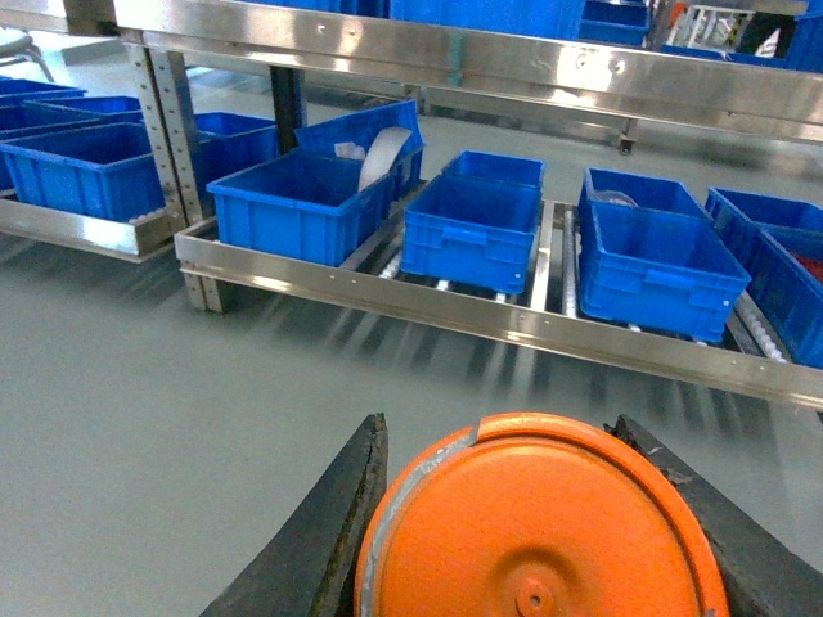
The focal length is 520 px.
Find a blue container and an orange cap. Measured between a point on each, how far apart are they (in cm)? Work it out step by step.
Blue container: pixel (470, 225), depth ≈ 120.6 cm
Orange cap: pixel (530, 514), depth ≈ 6.5 cm
Gap across the image ≈ 26.5 cm
Depth gap = 120.6 - 6.5 = 114.1 cm
Straight-line distance = √(gap across the image² + depth gap²) = √(26.5² + 114.1²) = 117.1 cm
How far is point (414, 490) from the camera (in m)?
0.068
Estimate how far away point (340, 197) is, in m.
1.665
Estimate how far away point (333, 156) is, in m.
1.657
